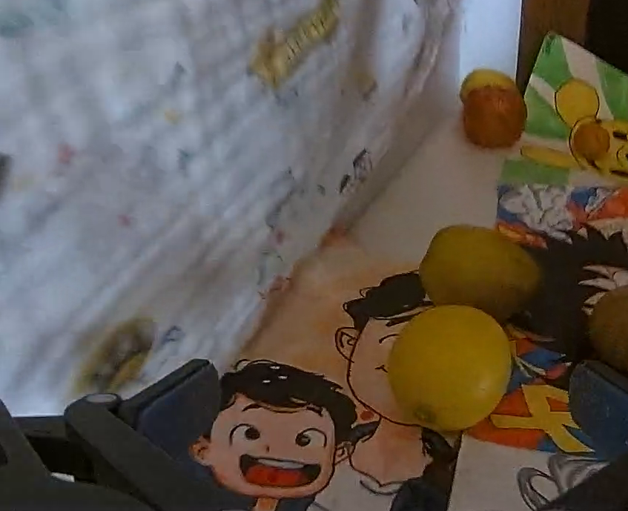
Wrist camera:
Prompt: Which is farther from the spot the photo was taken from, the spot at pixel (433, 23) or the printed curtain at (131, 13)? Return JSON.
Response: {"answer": "spot at pixel (433, 23)"}

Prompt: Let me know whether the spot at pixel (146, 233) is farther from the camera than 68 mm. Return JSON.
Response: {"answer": true}

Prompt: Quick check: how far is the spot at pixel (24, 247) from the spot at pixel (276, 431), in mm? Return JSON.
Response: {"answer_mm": 161}

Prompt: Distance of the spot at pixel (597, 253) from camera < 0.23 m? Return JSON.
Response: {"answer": false}

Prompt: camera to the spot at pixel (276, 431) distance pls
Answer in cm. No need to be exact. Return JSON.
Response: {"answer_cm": 25}

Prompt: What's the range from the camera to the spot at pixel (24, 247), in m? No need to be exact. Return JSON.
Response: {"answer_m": 0.13}

